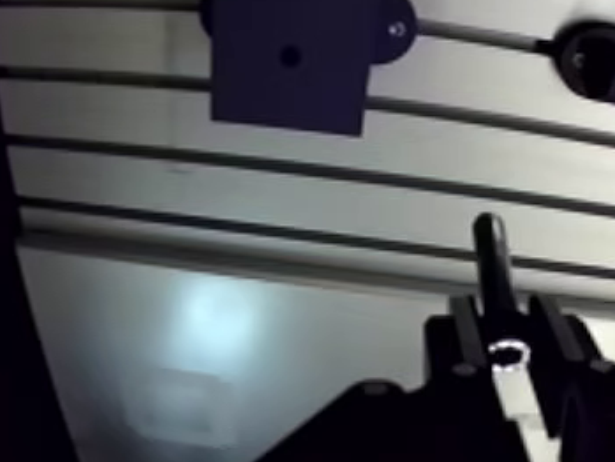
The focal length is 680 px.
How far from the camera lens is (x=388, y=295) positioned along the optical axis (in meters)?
0.454

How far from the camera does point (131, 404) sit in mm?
555

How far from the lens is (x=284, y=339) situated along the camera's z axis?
0.488 m

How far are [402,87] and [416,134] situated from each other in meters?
0.032

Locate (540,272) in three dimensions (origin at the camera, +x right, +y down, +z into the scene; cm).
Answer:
(15.7, 2.8, 43.9)

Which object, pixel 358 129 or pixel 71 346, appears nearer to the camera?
pixel 358 129

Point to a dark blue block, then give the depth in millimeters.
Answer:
(293, 43), 300 millimeters

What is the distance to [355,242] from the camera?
44.8 cm

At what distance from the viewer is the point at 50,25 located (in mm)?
381

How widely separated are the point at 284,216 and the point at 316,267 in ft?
0.147

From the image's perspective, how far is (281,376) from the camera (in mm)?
511

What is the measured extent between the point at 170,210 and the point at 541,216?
243mm

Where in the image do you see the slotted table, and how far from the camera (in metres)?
(342, 323), 0.473 metres

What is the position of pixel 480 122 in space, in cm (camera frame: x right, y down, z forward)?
(10.1, -6.4, 38.7)

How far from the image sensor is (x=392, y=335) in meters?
0.474

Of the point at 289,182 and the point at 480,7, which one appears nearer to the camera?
the point at 480,7

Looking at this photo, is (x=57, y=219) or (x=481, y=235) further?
(x=57, y=219)

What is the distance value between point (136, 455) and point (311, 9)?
0.466 meters

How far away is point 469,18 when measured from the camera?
34.8 cm
